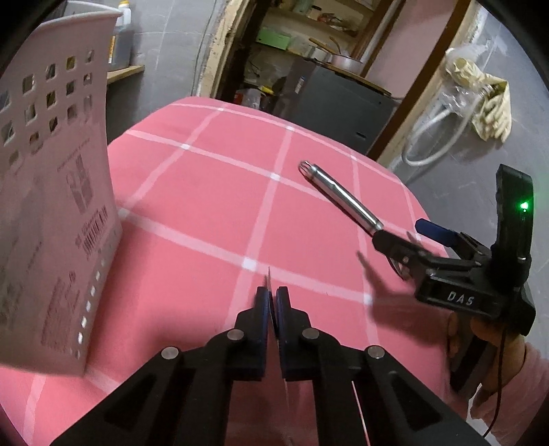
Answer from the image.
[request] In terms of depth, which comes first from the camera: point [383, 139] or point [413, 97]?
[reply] point [413, 97]
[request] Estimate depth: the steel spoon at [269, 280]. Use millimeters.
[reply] 141
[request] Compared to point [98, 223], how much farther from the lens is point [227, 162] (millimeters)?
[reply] 117
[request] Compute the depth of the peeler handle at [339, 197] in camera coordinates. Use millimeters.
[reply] 212
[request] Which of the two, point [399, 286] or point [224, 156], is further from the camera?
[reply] point [224, 156]
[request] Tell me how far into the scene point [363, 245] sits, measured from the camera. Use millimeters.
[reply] 196
